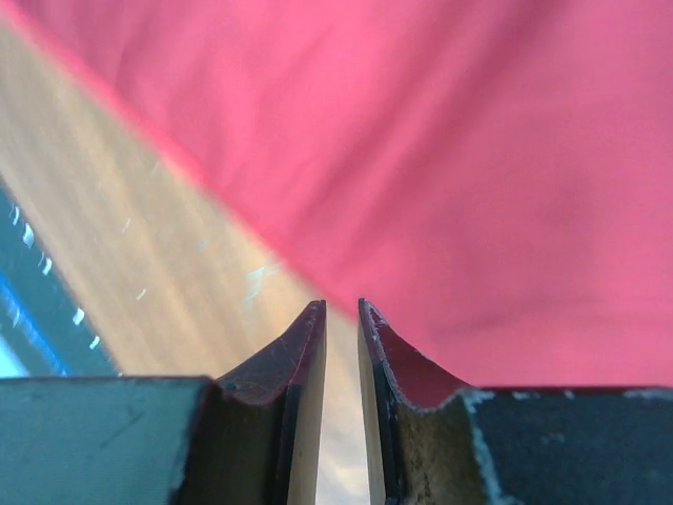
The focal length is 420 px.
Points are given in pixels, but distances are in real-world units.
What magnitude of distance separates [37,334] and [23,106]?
19.6 cm

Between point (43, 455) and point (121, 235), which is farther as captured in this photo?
point (121, 235)

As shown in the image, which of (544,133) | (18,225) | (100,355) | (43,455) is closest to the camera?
(43,455)

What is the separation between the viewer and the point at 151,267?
253 millimetres

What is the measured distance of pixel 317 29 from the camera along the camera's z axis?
0.160m

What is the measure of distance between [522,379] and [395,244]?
0.090 m

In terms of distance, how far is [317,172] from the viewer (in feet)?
0.612

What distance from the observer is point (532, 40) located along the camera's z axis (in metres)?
0.138

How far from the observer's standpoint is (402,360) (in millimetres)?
89

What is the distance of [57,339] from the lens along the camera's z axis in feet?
1.079

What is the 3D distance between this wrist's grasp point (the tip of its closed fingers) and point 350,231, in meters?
0.055

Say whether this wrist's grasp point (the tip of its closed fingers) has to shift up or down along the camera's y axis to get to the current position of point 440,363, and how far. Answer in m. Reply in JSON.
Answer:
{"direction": "down", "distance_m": 0.035}

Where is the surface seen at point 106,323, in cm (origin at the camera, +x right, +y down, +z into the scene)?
(-17.2, 4.7, 29.7)

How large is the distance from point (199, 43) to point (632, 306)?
0.213m

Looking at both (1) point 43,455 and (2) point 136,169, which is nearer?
(1) point 43,455

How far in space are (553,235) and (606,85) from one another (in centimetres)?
5.6

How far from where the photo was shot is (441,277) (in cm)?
18.9

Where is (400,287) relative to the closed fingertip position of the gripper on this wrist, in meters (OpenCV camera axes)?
(0.028, -0.004, 0.049)

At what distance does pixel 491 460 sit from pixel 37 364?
44.2 centimetres

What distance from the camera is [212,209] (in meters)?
0.217

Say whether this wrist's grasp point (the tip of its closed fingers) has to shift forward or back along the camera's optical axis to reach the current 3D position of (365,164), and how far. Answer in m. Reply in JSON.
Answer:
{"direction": "forward", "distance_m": 0.028}

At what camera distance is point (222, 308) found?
24.8cm

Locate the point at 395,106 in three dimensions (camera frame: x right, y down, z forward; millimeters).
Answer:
(20, -60, 163)

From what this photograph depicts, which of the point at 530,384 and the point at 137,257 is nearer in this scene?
the point at 530,384

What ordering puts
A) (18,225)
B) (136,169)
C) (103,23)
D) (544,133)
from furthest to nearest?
1. (18,225)
2. (136,169)
3. (103,23)
4. (544,133)

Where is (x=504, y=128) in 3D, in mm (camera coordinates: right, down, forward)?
(59, -48, 153)

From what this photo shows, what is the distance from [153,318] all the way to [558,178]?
251 millimetres
